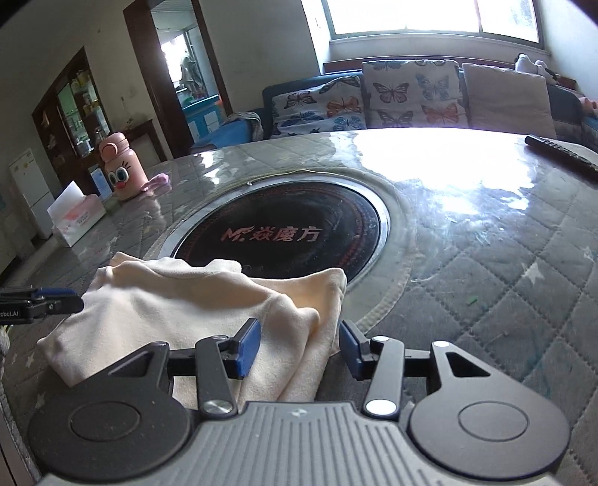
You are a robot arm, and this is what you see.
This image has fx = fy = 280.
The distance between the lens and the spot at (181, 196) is 17in.
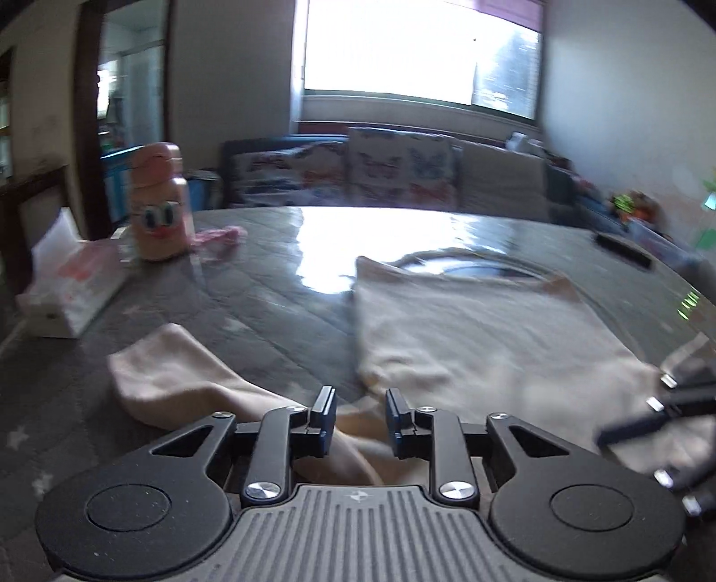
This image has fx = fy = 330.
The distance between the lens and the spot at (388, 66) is 83in.
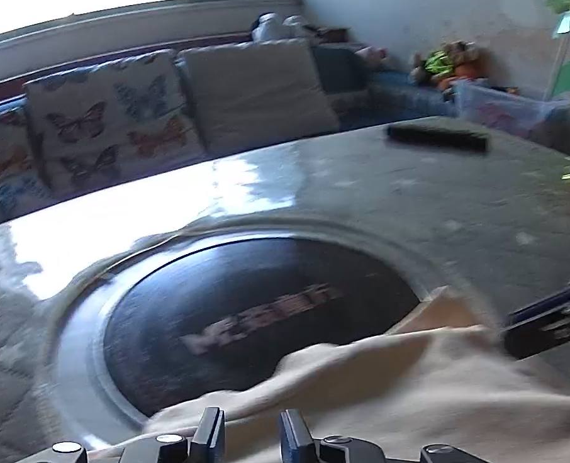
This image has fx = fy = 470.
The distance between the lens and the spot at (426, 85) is 78in.
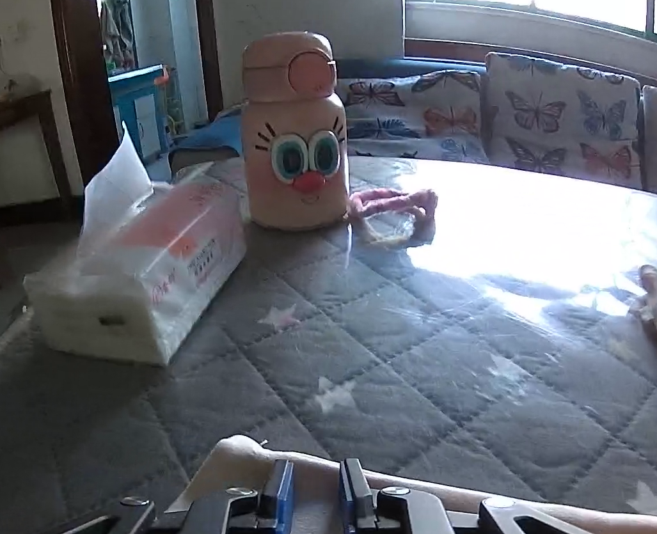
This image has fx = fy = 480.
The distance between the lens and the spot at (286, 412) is 8in.
